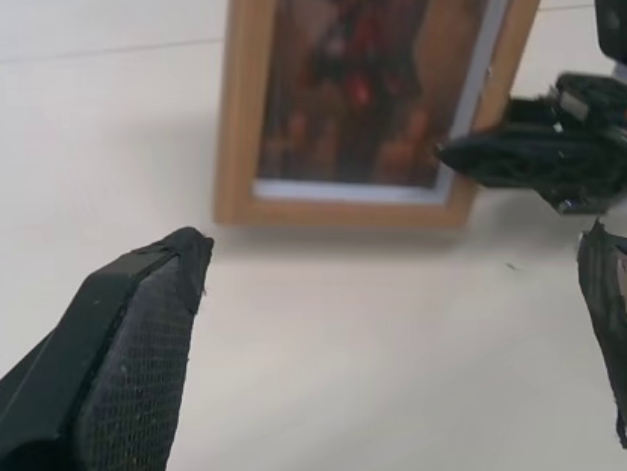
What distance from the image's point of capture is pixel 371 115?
245mm

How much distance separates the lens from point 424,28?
226 millimetres

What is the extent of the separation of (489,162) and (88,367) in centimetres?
21.4

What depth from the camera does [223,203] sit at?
25.1 centimetres

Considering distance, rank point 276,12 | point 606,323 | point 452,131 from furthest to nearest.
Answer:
point 452,131 > point 276,12 > point 606,323

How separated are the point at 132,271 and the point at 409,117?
0.614ft

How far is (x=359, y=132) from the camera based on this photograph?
0.25 m

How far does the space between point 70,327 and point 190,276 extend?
29 millimetres

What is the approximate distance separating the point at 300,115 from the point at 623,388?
6.89 inches

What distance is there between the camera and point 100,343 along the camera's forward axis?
0.221 ft

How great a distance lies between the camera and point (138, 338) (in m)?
0.08

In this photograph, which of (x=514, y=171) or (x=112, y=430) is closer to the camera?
(x=112, y=430)

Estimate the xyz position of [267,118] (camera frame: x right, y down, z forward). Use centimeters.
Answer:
(-1.8, -4.6, 23.6)

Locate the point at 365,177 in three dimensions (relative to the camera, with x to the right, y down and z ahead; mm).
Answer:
(23, -25, 263)

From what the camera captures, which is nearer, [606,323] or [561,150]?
[606,323]

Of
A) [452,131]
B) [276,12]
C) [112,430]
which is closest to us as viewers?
[112,430]

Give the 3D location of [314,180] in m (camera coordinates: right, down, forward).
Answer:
(0.000, -0.024, 0.259)

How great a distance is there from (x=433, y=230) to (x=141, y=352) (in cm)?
24.3

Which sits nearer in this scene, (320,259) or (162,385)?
(162,385)

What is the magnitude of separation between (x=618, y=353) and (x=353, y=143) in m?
0.18

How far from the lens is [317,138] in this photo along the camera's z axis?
0.809 feet

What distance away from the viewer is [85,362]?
65 mm

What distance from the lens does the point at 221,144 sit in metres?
0.24
